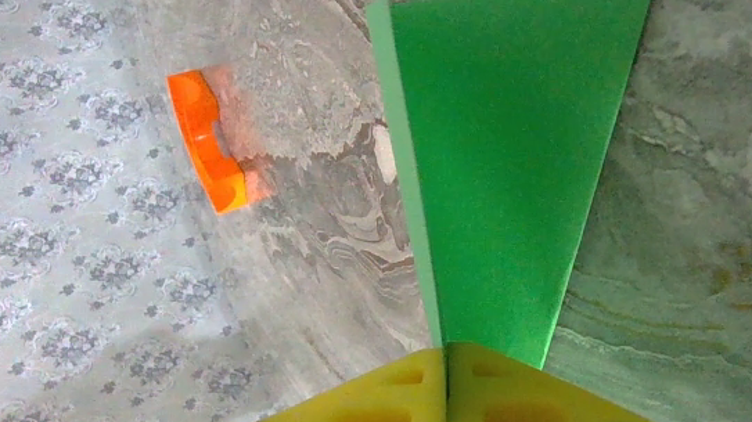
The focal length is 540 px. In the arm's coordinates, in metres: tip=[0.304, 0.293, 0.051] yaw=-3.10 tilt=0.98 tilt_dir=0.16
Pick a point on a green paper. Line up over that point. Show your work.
Green paper: at (504, 79)
Where the gripper would land: (551, 312)
Error right in the picture ≈ -0.004 m
Error up in the picture ≈ 0.049 m
Picture right, in the arm's axes = (cos(yaw), sin(yaw)) = (cos(-3.10), sin(-3.10)) = (-0.999, -0.042)
Picture up, in the arm's axes = (-sin(yaw), cos(yaw)) = (0.042, -0.999)
Move = error right * picture right + error up * picture up = -0.004 * (-0.999, -0.042) + 0.049 * (0.042, -0.999) = (0.006, -0.049) m
Goal = tip + move = (0.304, 0.293) + (0.006, -0.049) = (0.310, 0.244) m
Distance to move = sqrt(0.006^2 + (-0.049)^2) = 0.049 m
Lined up to begin with (within 0.02 m)? 0.049 >= 0.02, so no
